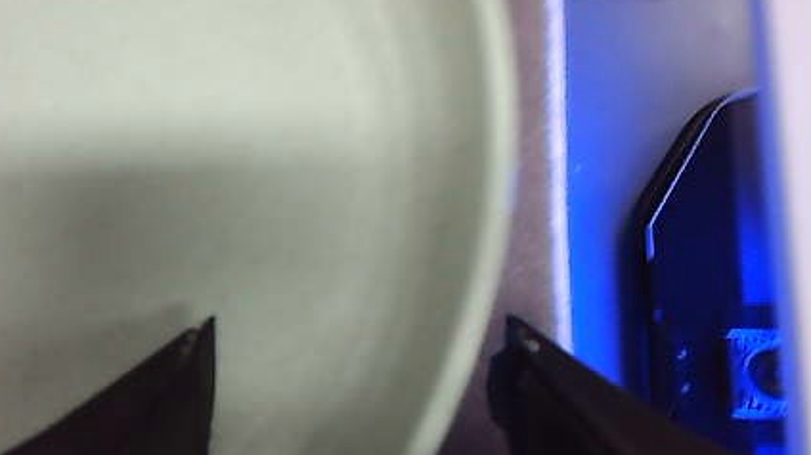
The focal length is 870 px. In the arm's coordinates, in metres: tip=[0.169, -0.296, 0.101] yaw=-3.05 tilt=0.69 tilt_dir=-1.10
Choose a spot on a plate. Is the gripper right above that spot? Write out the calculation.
Plate: at (117, 67)
Spot straight below the gripper: (433, 389)
Gap right in the image ≈ -0.075 m
Gap up in the image ≈ 0.076 m
Image right, in the arm's axes = (cos(yaw), sin(yaw)) = (cos(-3.05), sin(-3.05)) = (-0.996, -0.091)
Image up, in the arm's axes = (-sin(yaw), cos(yaw)) = (0.091, -0.996)
Move = gap right × image right + gap up × image up = -0.075 × (-0.996, -0.091) + 0.076 × (0.091, -0.996) = (0.082, -0.069) m
Target = tip + move = (0.169, -0.296) + (0.082, -0.069) = (0.251, -0.365) m
Distance to move = √(0.082² + (-0.069)²) = 0.107 m
Lined up (within 0.02 m)? 0.107 ≥ 0.02, so no
